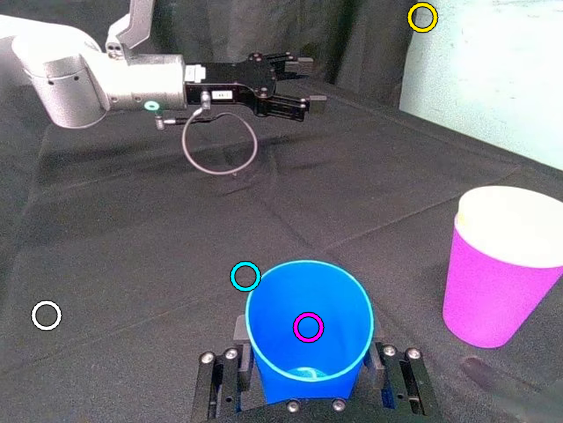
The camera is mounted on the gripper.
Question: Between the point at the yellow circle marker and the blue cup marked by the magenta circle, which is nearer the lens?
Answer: the blue cup marked by the magenta circle

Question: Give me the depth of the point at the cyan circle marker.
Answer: 295 mm

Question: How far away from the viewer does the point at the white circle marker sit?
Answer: 267 mm

